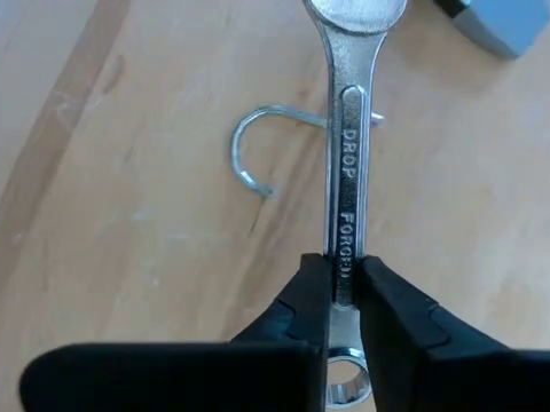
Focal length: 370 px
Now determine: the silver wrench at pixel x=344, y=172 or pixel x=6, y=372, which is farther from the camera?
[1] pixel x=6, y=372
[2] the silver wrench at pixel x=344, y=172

[1] pixel x=6, y=372

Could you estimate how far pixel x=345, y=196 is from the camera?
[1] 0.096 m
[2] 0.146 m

[1] 0.096 m

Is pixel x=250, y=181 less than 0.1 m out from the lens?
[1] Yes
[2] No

[2] No

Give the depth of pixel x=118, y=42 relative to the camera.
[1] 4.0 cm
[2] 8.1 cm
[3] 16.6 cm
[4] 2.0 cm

[3] 16.6 cm

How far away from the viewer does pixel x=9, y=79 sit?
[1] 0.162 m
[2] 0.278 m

[1] 0.162 m

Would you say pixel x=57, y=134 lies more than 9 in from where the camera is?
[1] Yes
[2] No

[2] No

